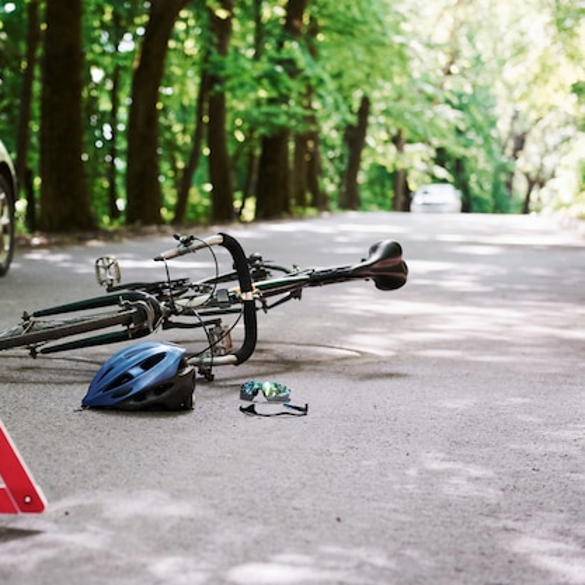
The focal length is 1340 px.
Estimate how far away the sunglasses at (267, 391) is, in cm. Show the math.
Opposite edges: (239, 390), (290, 393)
Real size ≈ 21.7 cm
Size in pixels = √((290 − 239)² + (393 − 390)²) = 51 px
Distance = focal length × real size / size in pixels = 1340 × 21.7 / 51 = 570.2 cm
